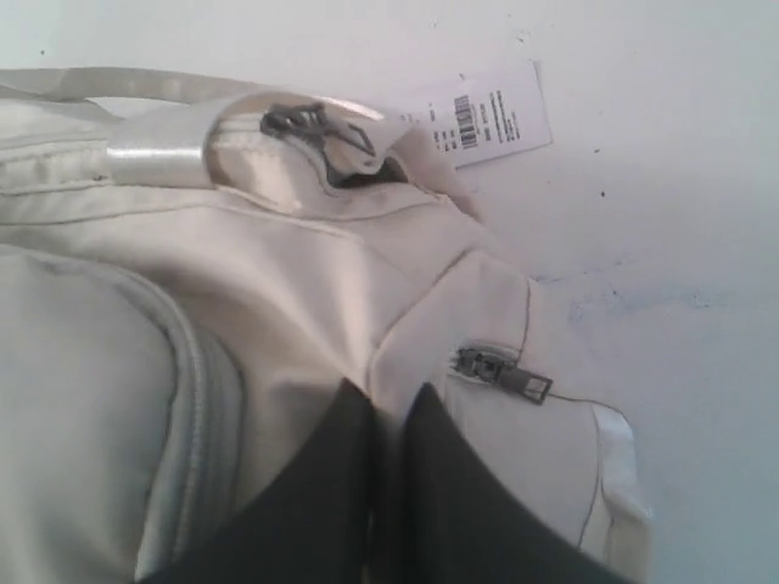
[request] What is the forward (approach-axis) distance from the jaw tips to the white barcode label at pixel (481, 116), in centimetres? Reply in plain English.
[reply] The remaining forward travel before the fingers are even with the white barcode label at pixel (481, 116) is 22.9 cm.
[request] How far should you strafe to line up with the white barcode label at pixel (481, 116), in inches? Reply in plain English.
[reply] Relative to the jaws, the side-to-side position of the white barcode label at pixel (481, 116) is 2.1 in right.
